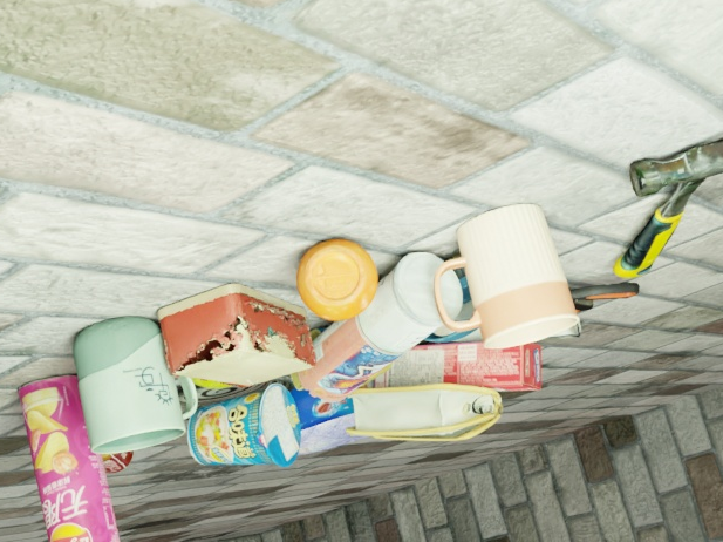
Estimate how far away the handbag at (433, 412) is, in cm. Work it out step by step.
Edge pixels: (353, 412), (501, 412)
Actual size across the line of sight ≈ 17.5 cm
Apparent size = 501 - 353 = 148 px
Focal length ≈ 1080 px
Distance from the camera = focal length * actual size / apparent size = 1080 * 17.5 / 148 = 127.7 cm
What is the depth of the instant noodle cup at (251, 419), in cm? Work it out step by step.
Edge pixels: (187, 427), (300, 427)
Actual size across the line of sight ≈ 13.3 cm
Apparent size = 300 - 187 = 113 px
Distance from the camera = focal length * actual size / apparent size = 1080 * 13.3 / 113 = 127.1 cm
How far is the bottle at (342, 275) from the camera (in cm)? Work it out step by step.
Edge pixels: (296, 277), (379, 278)
Actual size across the line of sight ≈ 7.2 cm
Apparent size = sqrt((379 - 296)^2 + (278 - 277)^2) = 83 px
Distance from the camera = focal length * actual size / apparent size = 1080 * 7.2 / 83 = 93.7 cm
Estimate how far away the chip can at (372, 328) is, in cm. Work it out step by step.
Edge pixels: (316, 397), (452, 270)
Actual size across the line of sight ≈ 17.9 cm
Apparent size = sqrt((452 - 316)^2 + (397 - 270)^2) = 186 px
Distance from the camera = focal length * actual size / apparent size = 1080 * 17.9 / 186 = 103.9 cm
